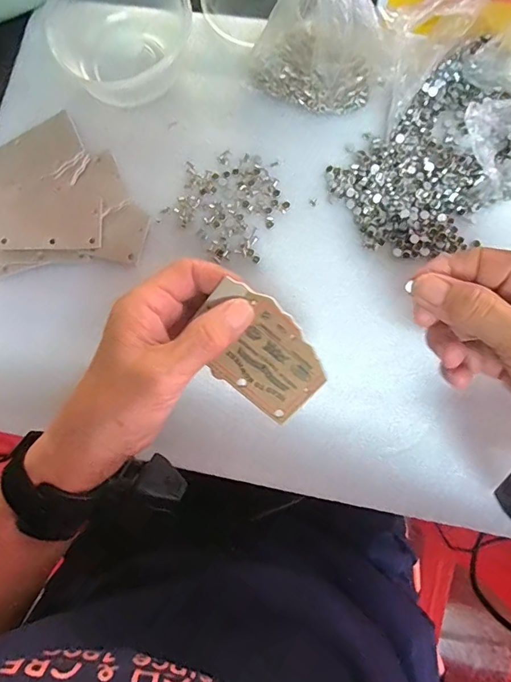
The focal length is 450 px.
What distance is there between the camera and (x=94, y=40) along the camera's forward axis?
0.37 m

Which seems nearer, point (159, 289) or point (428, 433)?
point (159, 289)

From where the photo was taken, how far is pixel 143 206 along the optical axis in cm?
35.4

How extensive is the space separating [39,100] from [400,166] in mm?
301

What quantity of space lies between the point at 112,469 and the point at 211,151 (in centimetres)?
25.3

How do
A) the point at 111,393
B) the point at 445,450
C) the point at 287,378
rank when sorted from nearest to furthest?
the point at 111,393 < the point at 287,378 < the point at 445,450

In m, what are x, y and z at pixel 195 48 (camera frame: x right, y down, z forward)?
(-0.052, -0.253, 0.387)

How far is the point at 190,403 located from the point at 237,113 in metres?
0.24

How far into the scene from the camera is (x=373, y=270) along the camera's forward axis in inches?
13.11

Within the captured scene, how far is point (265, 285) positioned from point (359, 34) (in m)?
0.18

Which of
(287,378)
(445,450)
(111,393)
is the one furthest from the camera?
(445,450)

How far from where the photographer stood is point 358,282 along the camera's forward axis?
33.4 cm

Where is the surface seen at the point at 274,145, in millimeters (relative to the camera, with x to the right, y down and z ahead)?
(15, -156, 358)

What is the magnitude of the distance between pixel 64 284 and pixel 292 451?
8.70 inches

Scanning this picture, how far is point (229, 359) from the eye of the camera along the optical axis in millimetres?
267

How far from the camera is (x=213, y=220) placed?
0.35m

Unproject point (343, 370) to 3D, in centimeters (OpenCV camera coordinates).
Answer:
(6.5, 2.2, 32.9)

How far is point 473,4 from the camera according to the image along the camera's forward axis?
0.29 meters

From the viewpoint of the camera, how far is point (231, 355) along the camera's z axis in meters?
0.27

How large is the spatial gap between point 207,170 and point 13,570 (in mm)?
305

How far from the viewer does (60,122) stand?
1.206ft

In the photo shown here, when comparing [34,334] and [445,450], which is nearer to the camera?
[445,450]

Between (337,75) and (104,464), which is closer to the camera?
(104,464)
